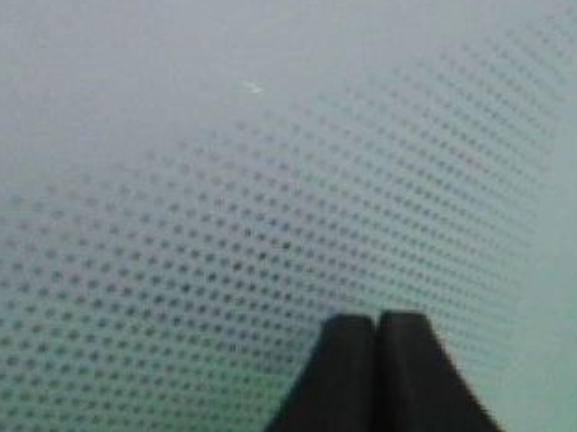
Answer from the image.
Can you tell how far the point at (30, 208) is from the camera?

Approximately 4 in

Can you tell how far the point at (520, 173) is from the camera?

Approximately 6 in

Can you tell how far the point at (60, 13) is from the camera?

Approximately 4 in

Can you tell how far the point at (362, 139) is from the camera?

Approximately 5 in

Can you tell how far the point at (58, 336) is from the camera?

Approximately 5 in

